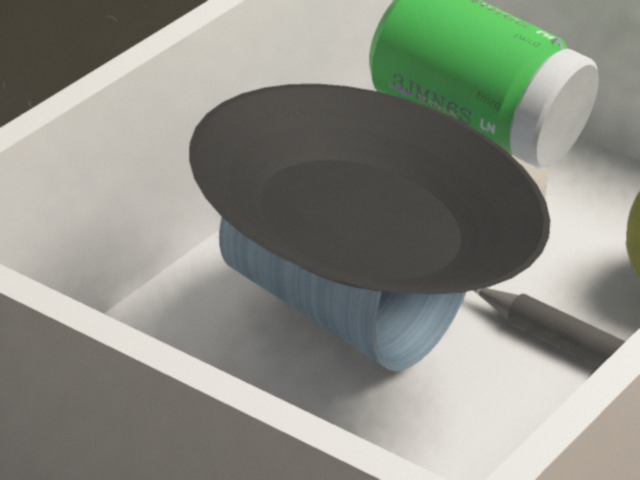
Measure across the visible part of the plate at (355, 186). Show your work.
Actual size ≈ 15.2 cm
Endpoints: (190, 141), (548, 239)
Size in the image = sqrt((548 - 190)^2 + (239 - 141)^2) = 371 px
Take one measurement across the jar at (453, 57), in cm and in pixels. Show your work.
Actual size ≈ 10.8 cm
Endpoints: (379, 21), (586, 121)
Size in the image = sqrt((586 - 379)^2 + (121 - 21)^2) = 230 px
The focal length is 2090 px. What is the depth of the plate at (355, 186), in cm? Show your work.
Distance = focal length * actual size / size in the image = 2090 * 15.2 / 371 = 85.6 cm
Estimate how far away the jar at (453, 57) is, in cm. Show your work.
Distance = focal length * actual size / size in the image = 2090 * 10.8 / 230 = 98.1 cm
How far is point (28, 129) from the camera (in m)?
0.886
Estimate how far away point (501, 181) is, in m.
0.895
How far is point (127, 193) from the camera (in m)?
0.955
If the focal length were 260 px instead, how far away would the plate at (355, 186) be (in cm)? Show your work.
Distance = focal length * actual size / size in the image = 260 * 15.2 / 371 = 10.7 cm
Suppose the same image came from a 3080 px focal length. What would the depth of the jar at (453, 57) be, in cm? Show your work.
Distance = focal length * actual size / size in the image = 3080 * 10.8 / 230 = 144.6 cm
